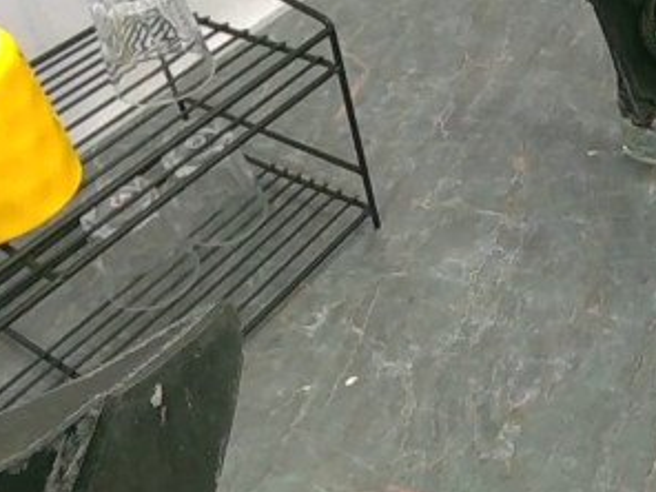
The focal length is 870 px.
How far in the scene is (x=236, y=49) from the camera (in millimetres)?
862

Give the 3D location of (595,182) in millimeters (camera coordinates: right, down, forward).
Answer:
(200, -47, 629)

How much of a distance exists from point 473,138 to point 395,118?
0.074 metres

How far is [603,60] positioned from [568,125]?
9.8 cm

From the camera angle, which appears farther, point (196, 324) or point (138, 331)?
point (138, 331)

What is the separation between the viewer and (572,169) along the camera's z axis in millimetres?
646

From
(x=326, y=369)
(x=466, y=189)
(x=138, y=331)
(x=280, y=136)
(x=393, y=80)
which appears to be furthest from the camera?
(x=393, y=80)

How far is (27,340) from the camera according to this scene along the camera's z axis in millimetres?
618

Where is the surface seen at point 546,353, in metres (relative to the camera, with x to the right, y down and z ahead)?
(0.136, 0.067, 0.529)

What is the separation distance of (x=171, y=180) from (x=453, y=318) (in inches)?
9.51

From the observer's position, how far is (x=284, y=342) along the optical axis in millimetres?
579

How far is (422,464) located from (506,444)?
0.161ft

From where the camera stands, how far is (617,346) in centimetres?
52.2

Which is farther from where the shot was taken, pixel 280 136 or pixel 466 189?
pixel 280 136

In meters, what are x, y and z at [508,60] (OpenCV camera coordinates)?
(0.162, -0.167, 0.763)

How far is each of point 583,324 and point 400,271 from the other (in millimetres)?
134

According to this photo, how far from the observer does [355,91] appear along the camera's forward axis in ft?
2.522

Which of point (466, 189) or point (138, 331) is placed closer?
point (138, 331)

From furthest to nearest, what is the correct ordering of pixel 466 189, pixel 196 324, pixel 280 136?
1. pixel 280 136
2. pixel 466 189
3. pixel 196 324

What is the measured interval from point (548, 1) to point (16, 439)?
2.672 ft

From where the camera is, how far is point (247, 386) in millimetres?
559

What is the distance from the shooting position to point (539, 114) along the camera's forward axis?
0.701 metres

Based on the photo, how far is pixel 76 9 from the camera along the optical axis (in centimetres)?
76.5
